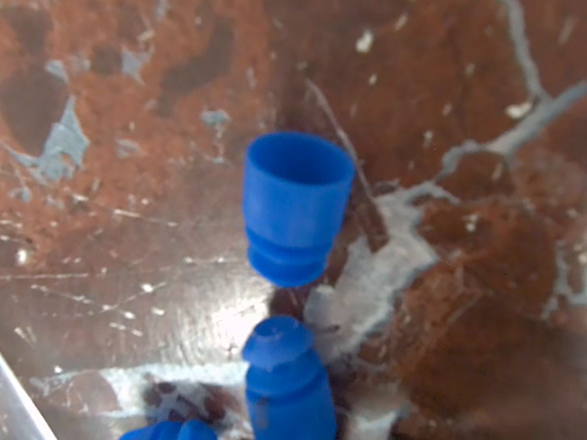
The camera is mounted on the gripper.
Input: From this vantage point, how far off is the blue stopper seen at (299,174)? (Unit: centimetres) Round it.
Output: ~6 cm.
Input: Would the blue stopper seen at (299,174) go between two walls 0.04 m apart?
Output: Yes.
